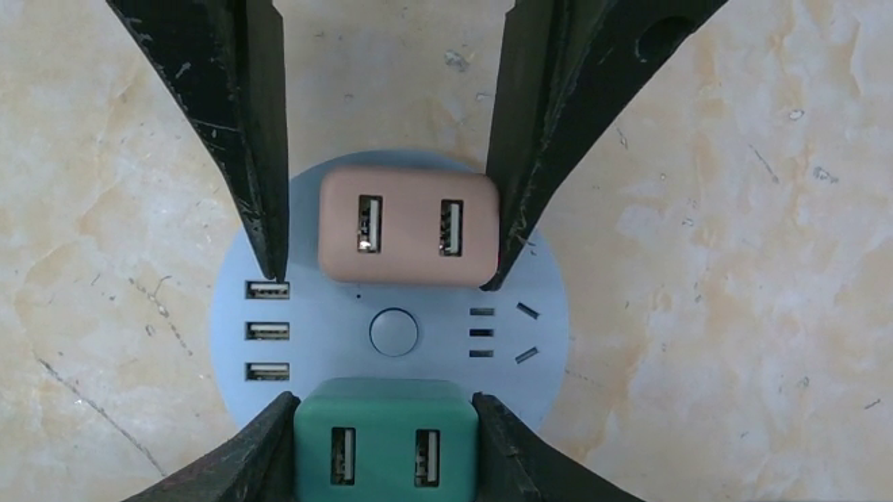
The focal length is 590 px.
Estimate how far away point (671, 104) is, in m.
0.21
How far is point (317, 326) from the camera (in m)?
0.17
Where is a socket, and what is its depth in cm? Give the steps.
Pixel: (410, 219)
Edges: (320, 222), (498, 229)
Apparent size = sqrt((498 - 320)^2 + (229 - 222)^2) = 178 px
Physical size: about 3.8 cm
Depth = focal length * physical size / apparent size = 590 * 3.8 / 178 = 12.6 cm
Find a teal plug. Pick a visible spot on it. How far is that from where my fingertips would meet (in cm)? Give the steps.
Where the fingertips would meet: at (393, 409), depth: about 14.9 cm
Teal plug: at (382, 429), depth: about 12.3 cm
Ahead = object depth - fingertip depth = 12.3 - 14.9 = -2.6 cm
Right of the fingertips: about -0.2 cm
Down from the fingertips: about 0.1 cm
Total distance = sqrt(ahead^2 + right^2 + down^2) = sqrt((-2.6)^2 + (-0.2)^2 + 0.1^2) = 2.6 cm
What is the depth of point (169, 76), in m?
0.10
